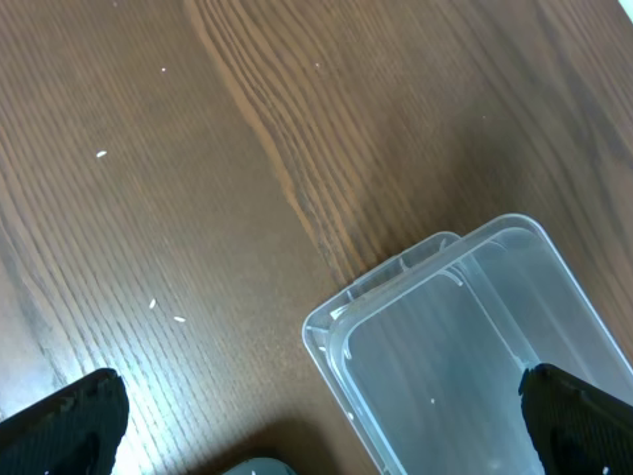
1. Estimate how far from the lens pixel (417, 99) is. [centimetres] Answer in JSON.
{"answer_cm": 35.0}
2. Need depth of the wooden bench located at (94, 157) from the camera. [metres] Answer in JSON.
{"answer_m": 0.310}
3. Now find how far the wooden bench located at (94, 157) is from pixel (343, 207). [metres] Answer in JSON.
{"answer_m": 0.186}
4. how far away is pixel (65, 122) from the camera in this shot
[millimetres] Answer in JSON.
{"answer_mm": 311}
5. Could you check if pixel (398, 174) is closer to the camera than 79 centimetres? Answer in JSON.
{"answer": true}
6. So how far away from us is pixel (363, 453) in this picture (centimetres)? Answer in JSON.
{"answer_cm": 30.2}
